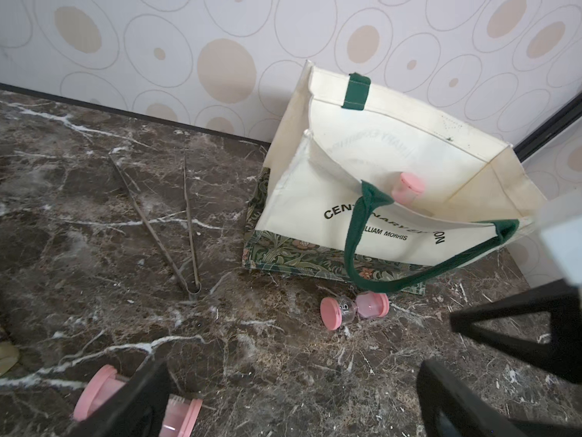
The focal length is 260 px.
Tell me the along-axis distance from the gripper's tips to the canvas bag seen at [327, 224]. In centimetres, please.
22.9

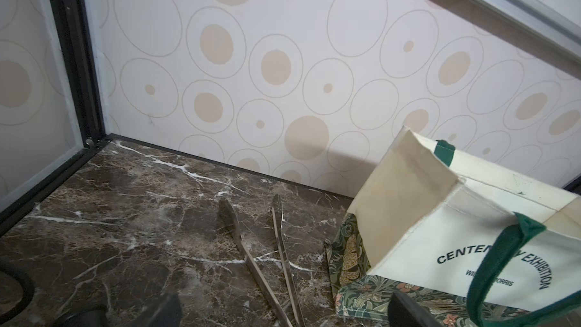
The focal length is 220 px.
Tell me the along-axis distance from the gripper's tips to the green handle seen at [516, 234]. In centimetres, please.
9.4

